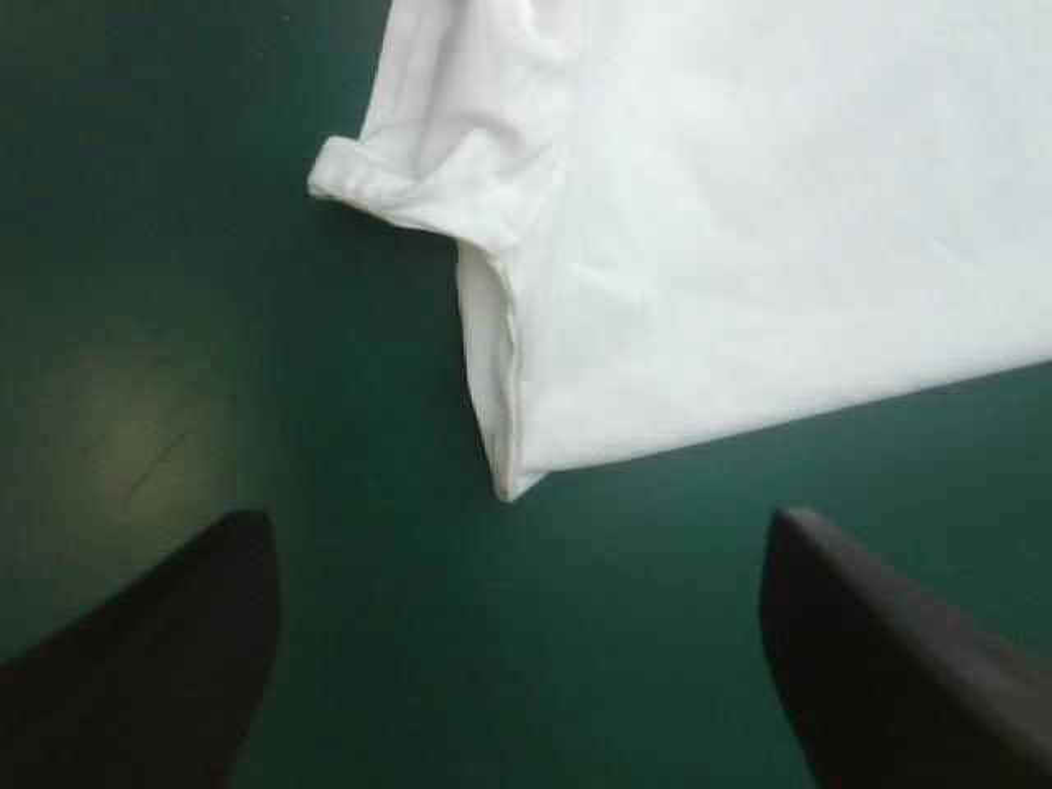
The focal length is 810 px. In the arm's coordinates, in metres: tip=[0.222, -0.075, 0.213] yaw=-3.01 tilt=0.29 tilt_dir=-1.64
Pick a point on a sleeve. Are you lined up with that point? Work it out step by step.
Sleeve: pixel (454, 152)
Spot straight below the gripper: (498, 426)
Gap right in the image ~ -0.010 m
Gap up in the image ~ 0.084 m
Image right, in the arm's axes = (cos(yaw), sin(yaw)) = (cos(-3.01), sin(-3.01)) = (-0.991, -0.131)
Image up, in the arm's axes = (-sin(yaw), cos(yaw)) = (0.131, -0.991)
Move = gap right * image right + gap up * image up = -0.010 * (-0.991, -0.131) + 0.084 * (0.131, -0.991) = (0.021, -0.082) m
New position = tip + move = (0.222, -0.075) + (0.021, -0.082) = (0.243, -0.157) m
Distance to move = sqrt(0.021**2 + (-0.082)**2) = 0.085 m
Lined up (within 0.02 m)? 0.085 >= 0.02, so no
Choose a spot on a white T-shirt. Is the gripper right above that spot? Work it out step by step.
White T-shirt: pixel (732, 214)
Spot straight below the gripper: (498, 426)
Gap right in the image ~ 0.076 m
Gap up in the image ~ 0.064 m
Image right, in the arm's axes = (cos(yaw), sin(yaw)) = (cos(-3.01), sin(-3.01)) = (-0.991, -0.131)
Image up, in the arm's axes = (-sin(yaw), cos(yaw)) = (0.131, -0.991)
Move = gap right * image right + gap up * image up = 0.076 * (-0.991, -0.131) + 0.064 * (0.131, -0.991) = (-0.067, -0.073) m
New position = tip + move = (0.222, -0.075) + (-0.067, -0.073) = (0.155, -0.148) m
Distance to move = sqrt((-0.067)**2 + (-0.073)**2) = 0.099 m
Lined up (within 0.02 m)? 0.099 >= 0.02, so no
